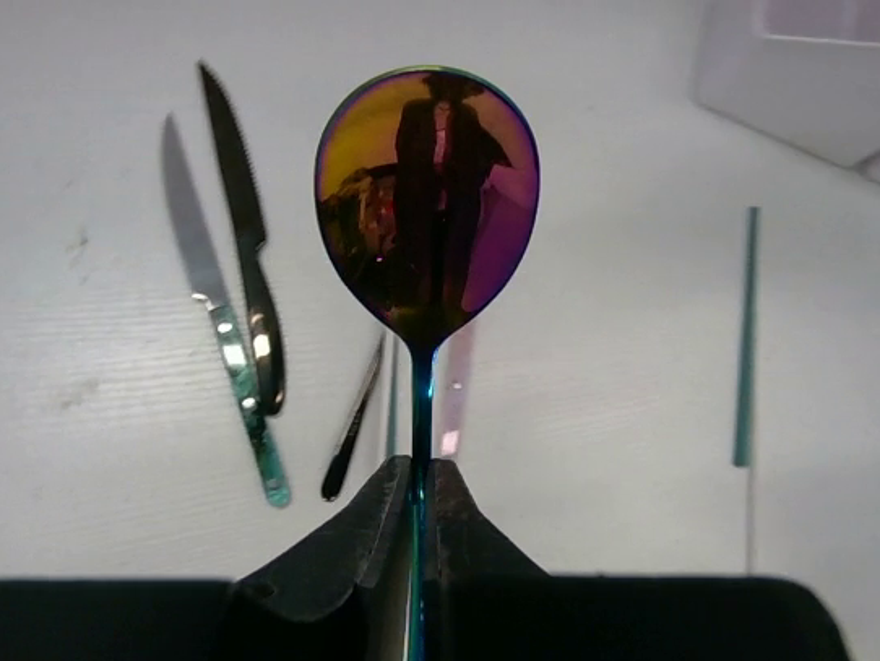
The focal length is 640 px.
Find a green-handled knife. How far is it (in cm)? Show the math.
Pixel: (185, 211)
Opposite edges: (162, 141), (277, 505)
Size in the image = sqrt((277 - 162)^2 + (505 - 141)^2) = 382 px
True size: about 21.9 cm
Depth = focal length * true size / size in the image = 640 * 21.9 / 382 = 36.7 cm
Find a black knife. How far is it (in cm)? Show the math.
Pixel: (236, 171)
Opposite edges: (221, 86), (279, 409)
Size in the image = sqrt((279 - 221)^2 + (409 - 86)^2) = 328 px
True size: about 19.7 cm
Depth = focal length * true size / size in the image = 640 * 19.7 / 328 = 38.4 cm
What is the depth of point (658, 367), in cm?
41.4
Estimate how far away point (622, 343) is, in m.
0.411
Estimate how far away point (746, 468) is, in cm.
41.8
